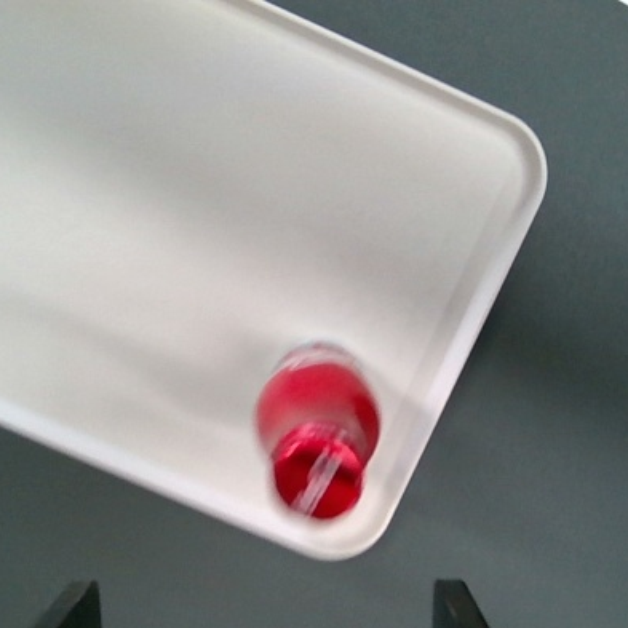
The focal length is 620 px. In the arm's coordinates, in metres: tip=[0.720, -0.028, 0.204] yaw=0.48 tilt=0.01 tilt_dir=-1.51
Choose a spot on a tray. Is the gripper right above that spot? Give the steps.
Tray: pixel (101, 240)
Spot straight below the gripper: (274, 499)
Error right in the picture ~ -0.100 m
Error up in the picture ~ 0.107 m
Picture right, in the arm's axes = (cos(yaw), sin(yaw)) = (cos(0.48), sin(0.48)) = (0.887, 0.462)
Picture up, in the arm's axes = (-sin(yaw), cos(yaw)) = (-0.462, 0.887)
Move = error right * picture right + error up * picture up = -0.100 * (0.887, 0.462) + 0.107 * (-0.462, 0.887) = (-0.138, 0.049) m
New position = tip + move = (0.720, -0.028) + (-0.138, 0.049) = (0.582, 0.021) m
Length of the move = sqrt((-0.138)**2 + 0.049**2) = 0.146 m
Lined up (within 0.02 m)? 0.146 >= 0.02, so no
